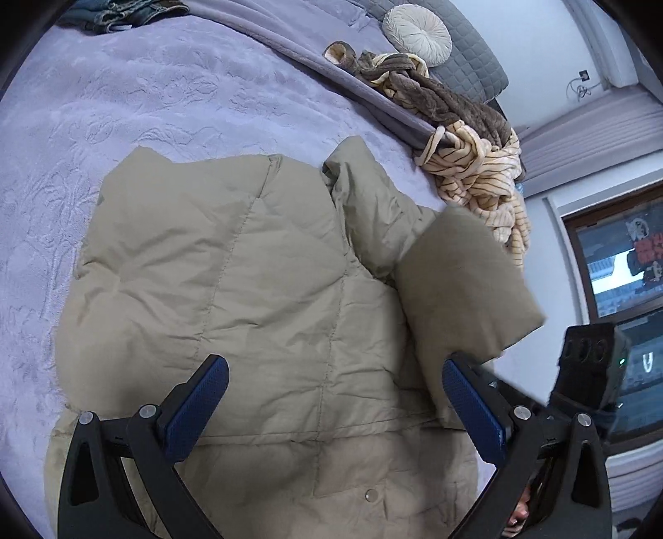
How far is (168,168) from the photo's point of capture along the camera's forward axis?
137mm

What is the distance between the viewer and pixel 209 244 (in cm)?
14.6

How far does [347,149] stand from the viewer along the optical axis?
244mm

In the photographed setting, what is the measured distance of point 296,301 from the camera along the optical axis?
18.3cm

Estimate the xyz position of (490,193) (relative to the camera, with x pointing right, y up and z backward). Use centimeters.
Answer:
(37.1, 20.8, -48.7)

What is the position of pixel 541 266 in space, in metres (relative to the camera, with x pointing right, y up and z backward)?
(1.142, 0.084, -1.039)

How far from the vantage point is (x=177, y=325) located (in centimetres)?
13.3

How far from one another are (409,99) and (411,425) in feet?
1.673

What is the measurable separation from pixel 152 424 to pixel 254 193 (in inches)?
6.64

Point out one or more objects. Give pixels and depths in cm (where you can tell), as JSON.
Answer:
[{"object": "dark-framed window", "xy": [622, 257]}, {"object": "round pleated cushion", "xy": [416, 29]}, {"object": "brown fleece garment", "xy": [435, 95], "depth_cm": 35.9}, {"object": "grey quilted headboard", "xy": [476, 62]}, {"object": "striped cream fleece garment", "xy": [485, 182], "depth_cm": 48.8}]

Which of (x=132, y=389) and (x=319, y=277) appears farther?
(x=319, y=277)

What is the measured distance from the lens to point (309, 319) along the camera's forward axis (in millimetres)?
188

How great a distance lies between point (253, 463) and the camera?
0.452ft

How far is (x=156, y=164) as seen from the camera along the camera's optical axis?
132 millimetres

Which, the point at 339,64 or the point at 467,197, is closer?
the point at 339,64

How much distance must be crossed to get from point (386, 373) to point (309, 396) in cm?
8.1

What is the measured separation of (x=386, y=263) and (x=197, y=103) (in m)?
0.269

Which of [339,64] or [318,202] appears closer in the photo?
[318,202]
